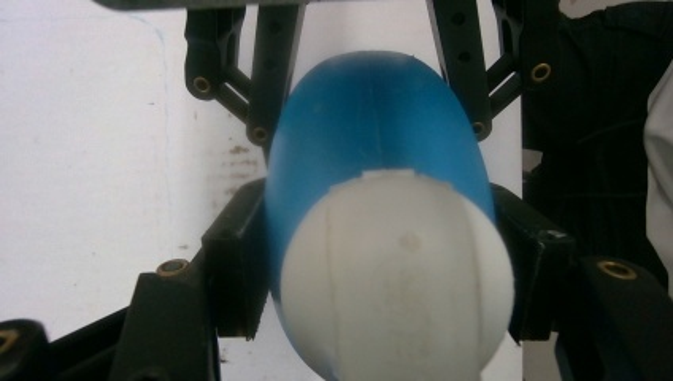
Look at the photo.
- Which is farther away in this picture, the spot at pixel 605,238 or the white cap near 397,278?
A) the white cap near 397,278 B) the spot at pixel 605,238
- B) the spot at pixel 605,238
- Estimate the camera's range to the spot at pixel 270,357.
A) 308 cm B) 64 cm C) 29 cm D) 141 cm
- C) 29 cm
- The spot at pixel 276,191 — depth?
A) 15 cm B) 5 cm C) 11 cm D) 7 cm
- D) 7 cm
- Quick one: depth of the spot at pixel 456,24?
A) 4 cm B) 8 cm
- B) 8 cm
- Estimate the camera's range to the spot at pixel 92,353.
A) 6 cm B) 3 cm
- A) 6 cm
- Estimate the true distance between the spot at pixel 616,45 and the white cap near 397,278.
A) 98 cm B) 48 cm
- B) 48 cm
- Depth to the spot at pixel 549,253, please.
A) 15 cm B) 3 cm C) 7 cm D) 1 cm
- C) 7 cm
- What's the depth to the spot at pixel 616,45?
A) 21 cm B) 38 cm C) 71 cm D) 11 cm
- B) 38 cm
